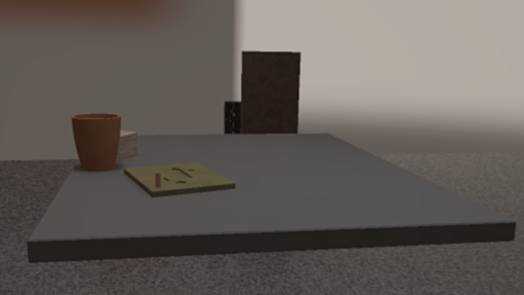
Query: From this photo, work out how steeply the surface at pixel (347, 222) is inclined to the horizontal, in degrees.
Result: 1
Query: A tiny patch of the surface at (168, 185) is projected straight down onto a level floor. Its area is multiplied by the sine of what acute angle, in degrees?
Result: 89
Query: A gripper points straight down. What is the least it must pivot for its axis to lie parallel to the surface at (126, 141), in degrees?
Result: 1
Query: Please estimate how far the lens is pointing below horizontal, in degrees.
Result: 10
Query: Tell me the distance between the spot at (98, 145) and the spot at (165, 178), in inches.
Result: 6
